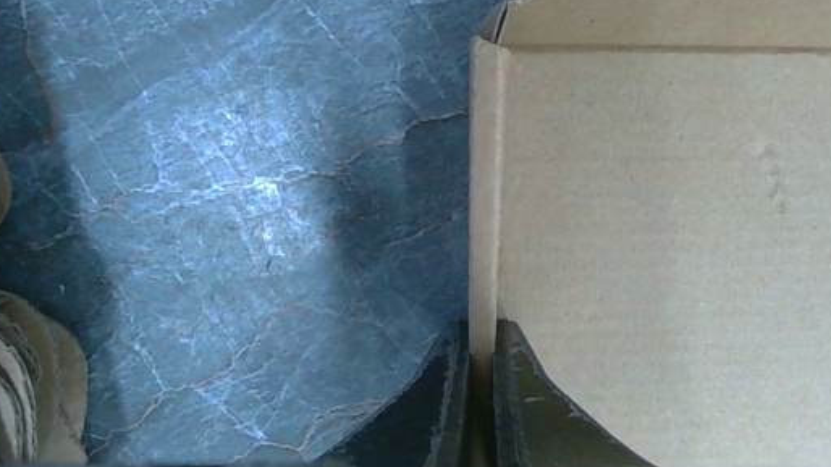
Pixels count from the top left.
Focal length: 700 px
Compute the distance between the fingertips and the box at pixel x=820, y=67. No need to be exact. roughly 92 millimeters
